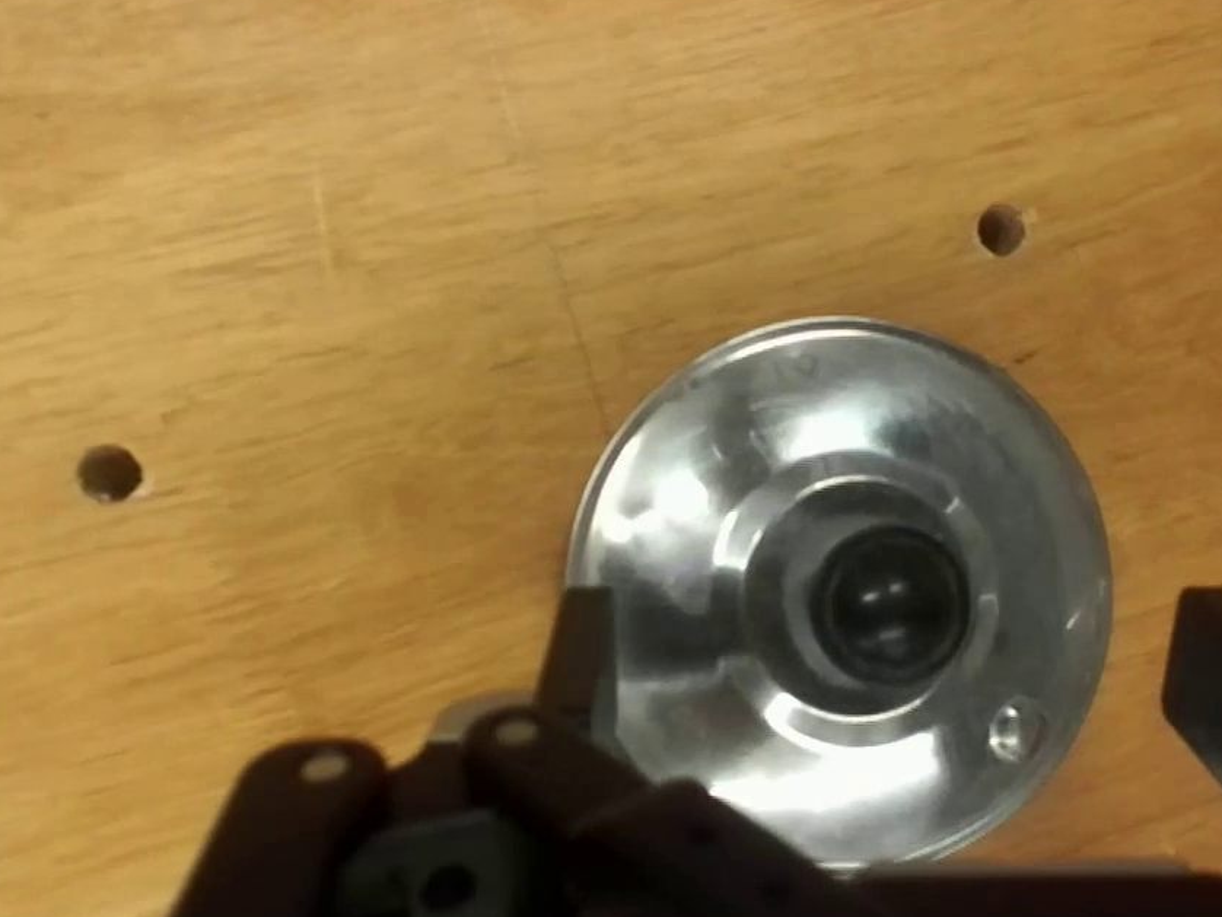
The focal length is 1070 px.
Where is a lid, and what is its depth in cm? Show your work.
Pixel: (853, 564)
Edges: (602, 459), (1089, 706)
Size in the image = √((1089 − 602)² + (706 − 459)²) = 546 px
Physical size ≈ 9.9 cm
Distance = focal length × physical size / size in the image = 1070 × 9.9 / 546 = 19.4 cm
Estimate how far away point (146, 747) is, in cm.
17.7
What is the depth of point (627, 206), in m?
0.190
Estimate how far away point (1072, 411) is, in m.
0.200
